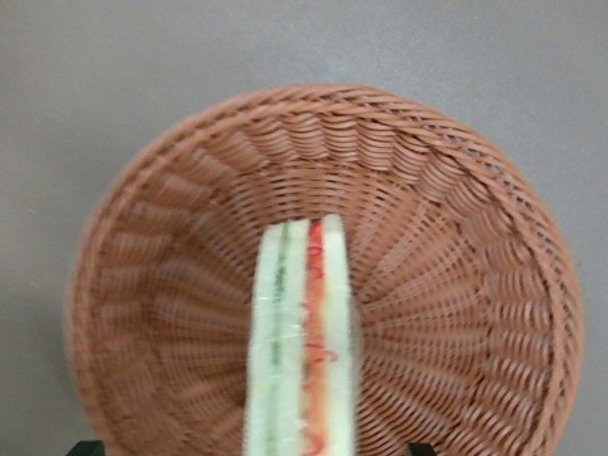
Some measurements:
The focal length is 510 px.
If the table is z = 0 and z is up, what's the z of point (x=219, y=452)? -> 1.7 centimetres
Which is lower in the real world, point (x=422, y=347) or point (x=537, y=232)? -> point (x=422, y=347)
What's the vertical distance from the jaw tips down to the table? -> 18.4 centimetres
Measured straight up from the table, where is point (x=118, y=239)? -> 4.3 centimetres
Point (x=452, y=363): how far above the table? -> 1.6 centimetres
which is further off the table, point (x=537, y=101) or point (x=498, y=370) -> point (x=498, y=370)
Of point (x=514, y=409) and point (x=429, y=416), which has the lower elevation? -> point (x=429, y=416)
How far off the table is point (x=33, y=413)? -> 0.0 centimetres
